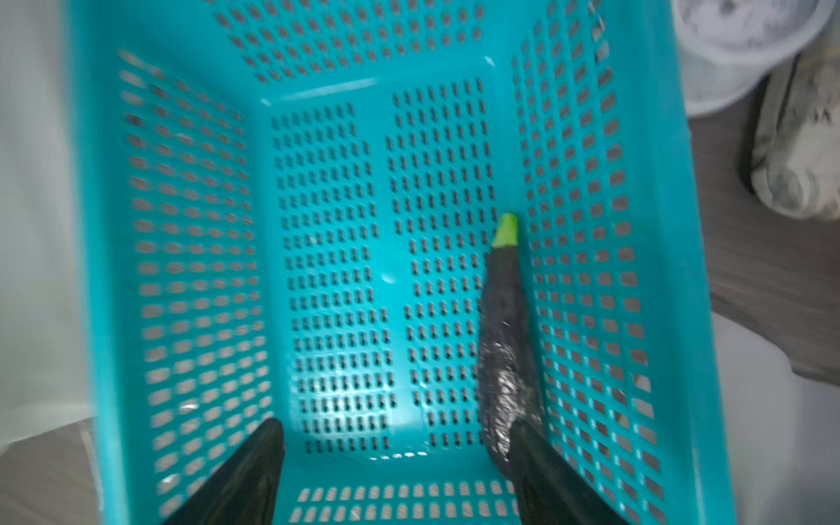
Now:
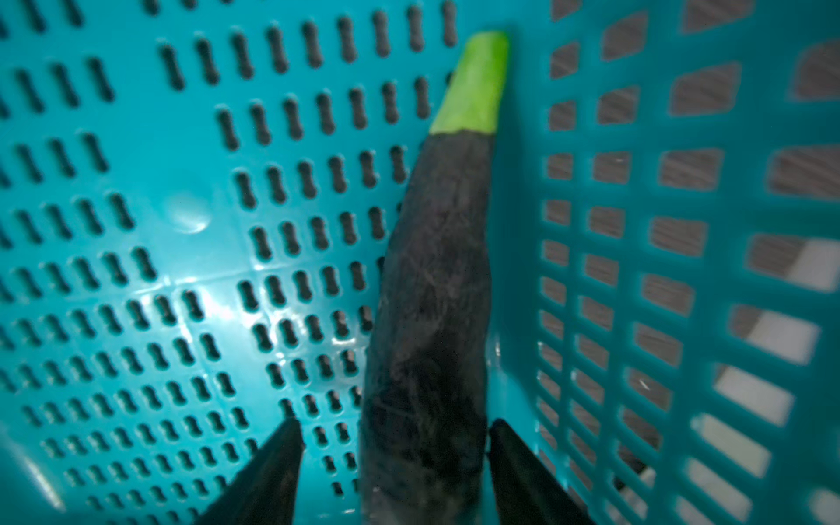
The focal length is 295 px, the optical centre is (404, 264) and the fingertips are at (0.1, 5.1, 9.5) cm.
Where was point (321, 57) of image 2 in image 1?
[448, 224]
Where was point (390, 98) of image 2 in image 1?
[472, 238]
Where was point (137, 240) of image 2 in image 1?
[369, 285]
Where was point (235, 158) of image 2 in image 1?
[413, 256]
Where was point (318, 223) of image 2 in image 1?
[439, 283]
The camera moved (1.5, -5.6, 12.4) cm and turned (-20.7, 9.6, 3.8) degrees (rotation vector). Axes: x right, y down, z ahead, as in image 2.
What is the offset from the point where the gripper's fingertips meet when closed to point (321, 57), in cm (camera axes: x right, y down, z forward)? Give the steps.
Match in image 1: (448, 224)
Lens distortion: small
Corrected for the turn = (448, 224) rotated by (20.7, -9.6, -3.8) degrees = (393, 104)
Parallax in x = 393 − 321 = 72 px
Pixels from centre = 393 − 404 = -11 px
Depth = (focal length × move right − pixels from centre × move ahead) / parallax = (295 × 1.5 − (-11) × 12.4) / 72 = (442.5 − (-136.4)) / 72 = 578.9 / 72 = 8.0 cm
Right of the camera ≈ -2.3 cm
Down from the camera ≈ -5.3 cm
Offset = (right, down, depth) − fingertips = (-2.3, -5.3, 8.0) − (0.1, 5.1, 9.5) = (-2.4, -10.4, -1.5) cm
If I closed now, would that point be between the fingertips? no
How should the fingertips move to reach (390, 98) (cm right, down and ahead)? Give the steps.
Match in image 1: (472, 238)
Lens distortion: small
Corrected for the turn = (472, 238) rotated by (20.7, -9.6, -3.8) degrees = (420, 120)
Parallax in x = 420 − 390 = 30 px
Pixels from centre = 420 − 404 = 16 px
Depth = (focal length × move right − pixels from centre × move ahead) / parallax = (295 × 1.5 − 16 × 12.4) / 30 = (442.5 − 198.4) / 30 = 244.1 / 30 = 8.1 cm
Right of the camera ≈ -0.4 cm
Down from the camera ≈ -4.3 cm
Offset = (right, down, depth) − fingertips = (-0.4, -4.3, 8.1) − (0.1, 5.1, 9.5) = (-0.5, -9.4, -1.4) cm
If I closed now, would that point be between the fingertips? no
